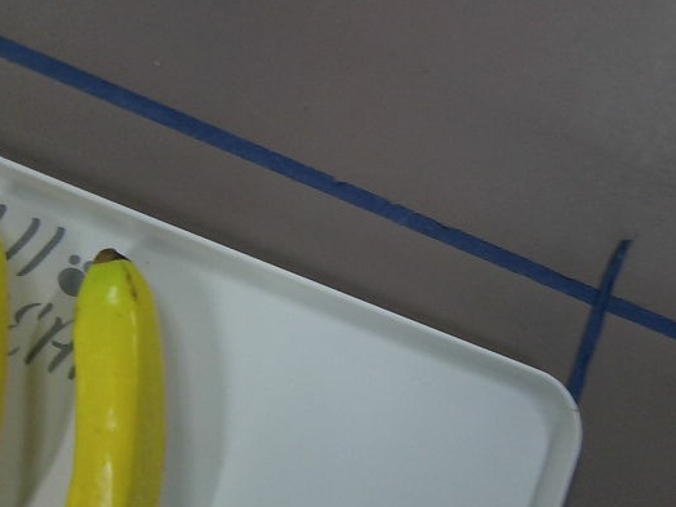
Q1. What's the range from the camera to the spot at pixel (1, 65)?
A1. It's 29.9 cm away.

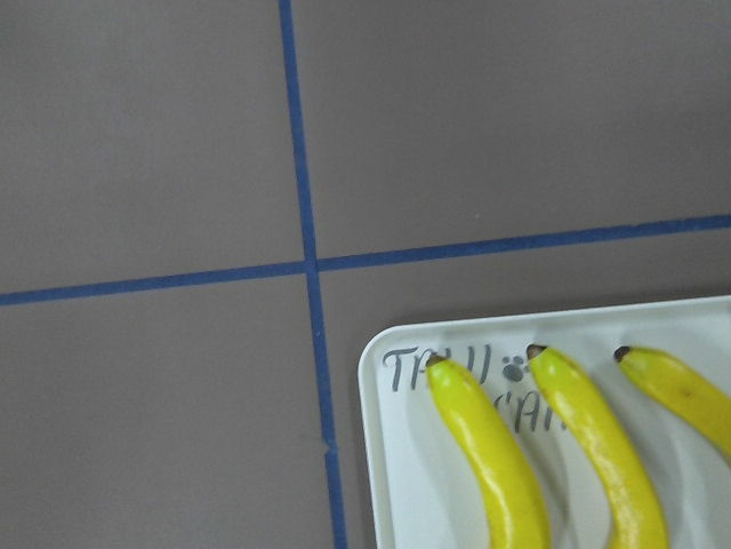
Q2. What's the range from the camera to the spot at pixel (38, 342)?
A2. It's 42.3 cm away.

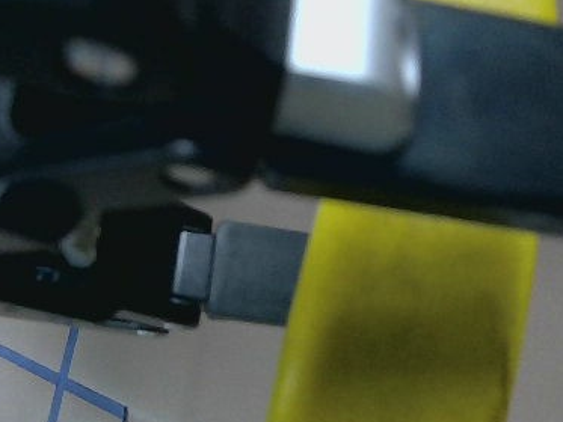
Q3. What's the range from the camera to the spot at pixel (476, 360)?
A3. It's 10.6 cm away.

